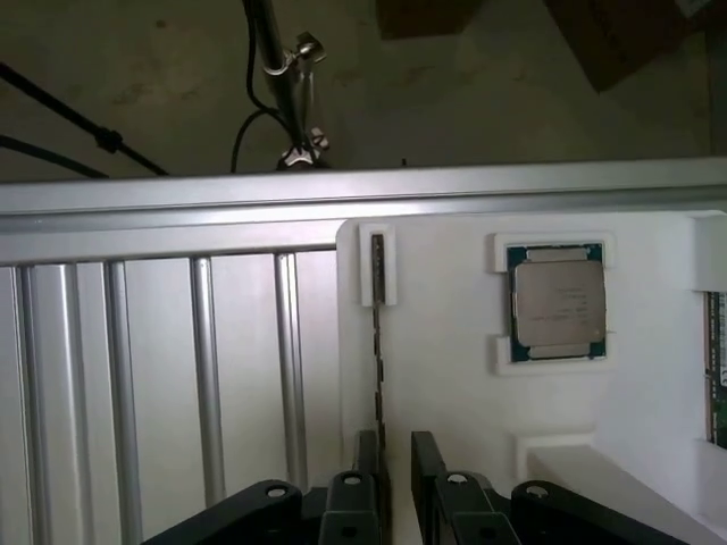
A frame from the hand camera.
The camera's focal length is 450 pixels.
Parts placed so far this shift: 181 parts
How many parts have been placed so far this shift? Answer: So far this shift, 181 parts have been placed.
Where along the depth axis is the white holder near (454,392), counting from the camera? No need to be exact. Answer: It's about 211 mm away.
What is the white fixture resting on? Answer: The white fixture is resting on the ribbed silver table.
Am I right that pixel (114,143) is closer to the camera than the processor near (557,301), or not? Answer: No
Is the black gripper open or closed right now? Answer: Slightly open
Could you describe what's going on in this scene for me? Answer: A black two-fingered gripper is reaching over a white fixture that holds computer parts, including a square processor. The fixture sits on a ribbed metallic surface with a raised rim. Beyond it are a floor, some cables, a metal stand and parts of cardboard boxes.
